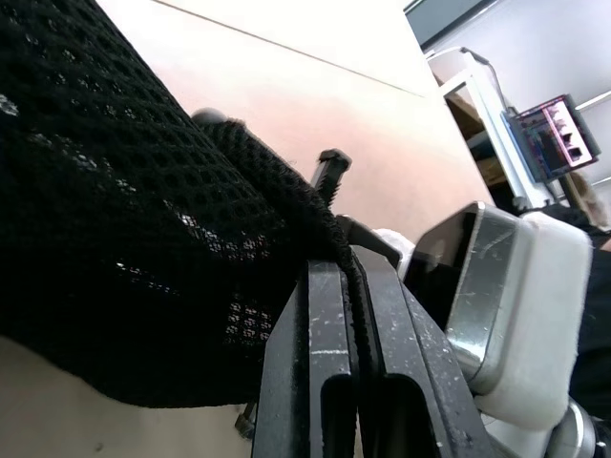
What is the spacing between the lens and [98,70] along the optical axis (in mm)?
77

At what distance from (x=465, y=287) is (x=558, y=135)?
133.2 centimetres

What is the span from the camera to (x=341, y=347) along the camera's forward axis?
0.06 meters

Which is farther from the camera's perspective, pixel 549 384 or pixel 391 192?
pixel 391 192

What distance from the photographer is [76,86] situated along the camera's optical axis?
72 mm

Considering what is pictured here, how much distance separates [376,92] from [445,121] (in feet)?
0.75

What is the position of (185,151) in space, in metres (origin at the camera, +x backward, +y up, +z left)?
(-0.085, 0.019, 0.027)

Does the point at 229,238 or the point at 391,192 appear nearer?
the point at 229,238

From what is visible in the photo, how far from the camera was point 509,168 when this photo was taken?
107.2 cm

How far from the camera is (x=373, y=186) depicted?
0.33 meters

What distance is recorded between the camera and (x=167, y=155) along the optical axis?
3.20 inches

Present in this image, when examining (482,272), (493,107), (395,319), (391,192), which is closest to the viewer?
(395,319)

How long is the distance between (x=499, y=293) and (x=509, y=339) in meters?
0.01

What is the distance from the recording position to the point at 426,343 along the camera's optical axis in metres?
0.07

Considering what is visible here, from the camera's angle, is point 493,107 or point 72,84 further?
point 493,107

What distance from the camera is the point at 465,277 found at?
0.319 ft

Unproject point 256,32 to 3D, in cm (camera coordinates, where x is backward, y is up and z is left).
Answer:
(-28.3, 15.2, 3.9)

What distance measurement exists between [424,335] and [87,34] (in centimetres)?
9.1

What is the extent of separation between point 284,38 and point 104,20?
0.25m

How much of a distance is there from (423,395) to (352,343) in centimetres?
1.4

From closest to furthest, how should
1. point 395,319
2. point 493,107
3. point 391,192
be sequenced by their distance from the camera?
point 395,319
point 391,192
point 493,107

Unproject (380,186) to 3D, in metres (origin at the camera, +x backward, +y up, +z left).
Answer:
(-0.343, 0.042, -0.066)

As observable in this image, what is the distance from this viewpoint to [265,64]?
27.6cm
